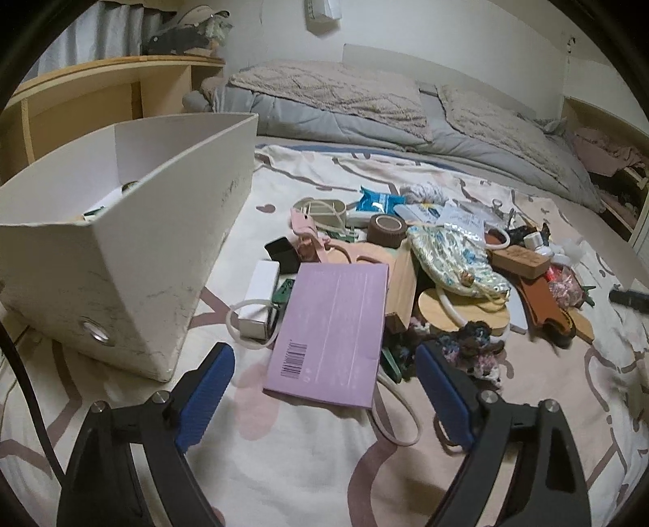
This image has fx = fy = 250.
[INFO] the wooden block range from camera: 21 cm
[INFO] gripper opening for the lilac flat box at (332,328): 6 cm
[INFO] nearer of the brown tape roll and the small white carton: the small white carton
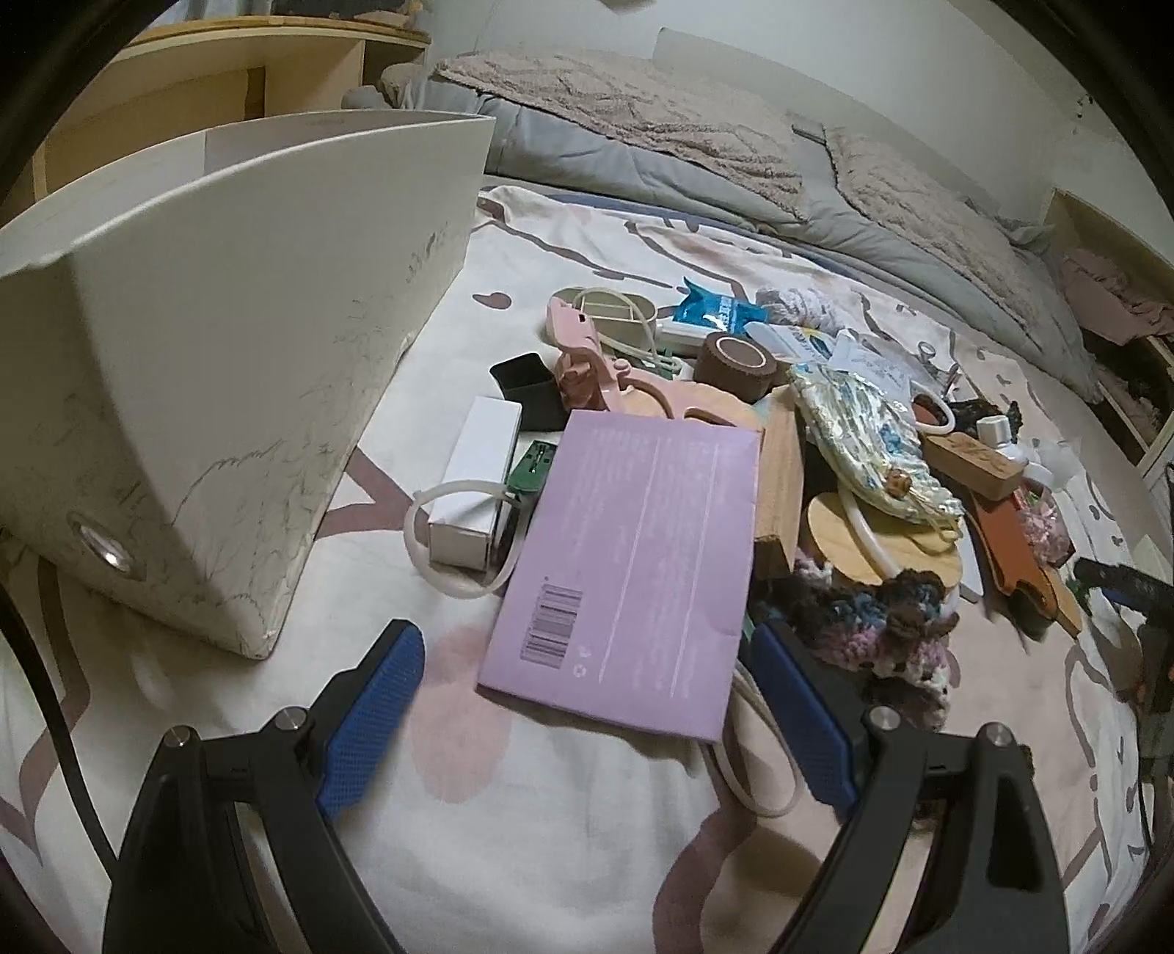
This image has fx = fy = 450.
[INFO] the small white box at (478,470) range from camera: 14 cm
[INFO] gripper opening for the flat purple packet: 6 cm
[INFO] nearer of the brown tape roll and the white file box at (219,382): the white file box
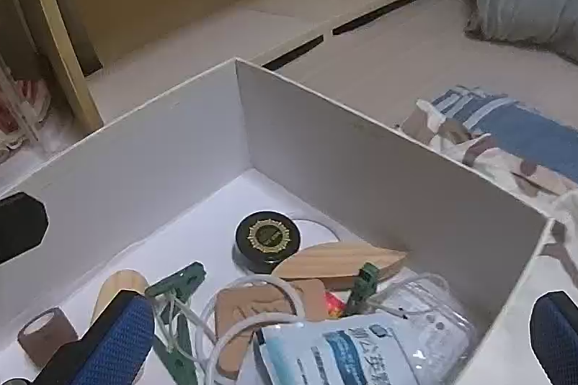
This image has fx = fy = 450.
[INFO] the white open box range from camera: 27 cm
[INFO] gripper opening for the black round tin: 5 cm
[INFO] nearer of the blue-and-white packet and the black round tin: the blue-and-white packet
